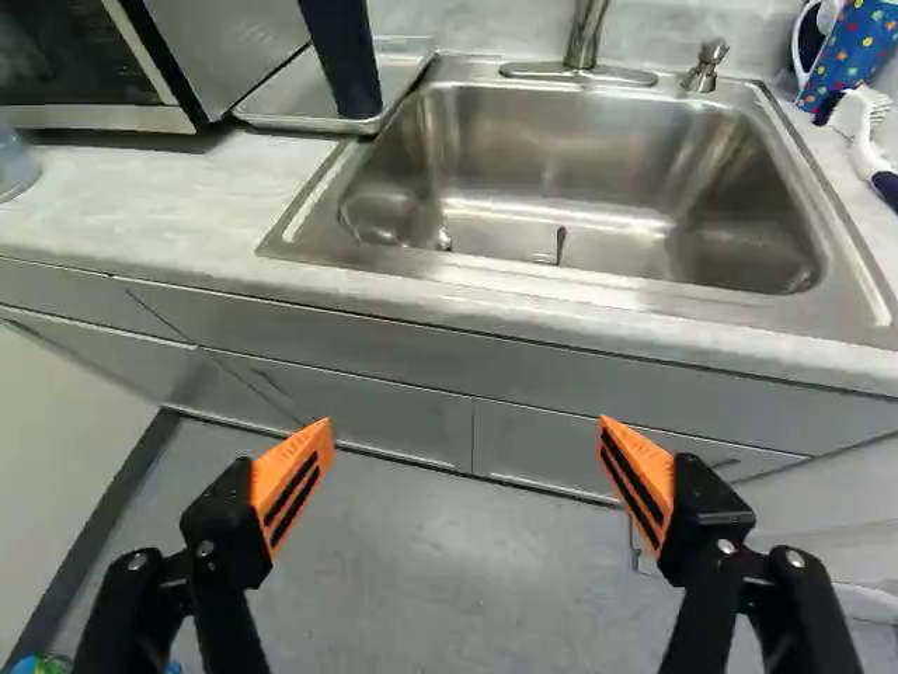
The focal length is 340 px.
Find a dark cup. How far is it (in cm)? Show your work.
Pixel: (345, 63)
Edge pixels: (320, 61), (374, 52)
Size in the image = √((374 - 320)² + (61 - 52)²) = 55 px
Real size ≈ 7.3 cm
Distance = focal length × real size / size in the image = 340 × 7.3 / 55 = 45.1 cm
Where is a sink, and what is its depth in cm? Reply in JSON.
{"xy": [561, 280], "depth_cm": 32.1}
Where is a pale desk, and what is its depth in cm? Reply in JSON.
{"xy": [126, 205], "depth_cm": 40.9}
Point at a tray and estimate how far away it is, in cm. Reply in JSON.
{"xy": [288, 113], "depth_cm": 48.9}
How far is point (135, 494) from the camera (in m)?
1.033
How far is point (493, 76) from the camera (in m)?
0.569
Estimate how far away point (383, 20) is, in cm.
60.7
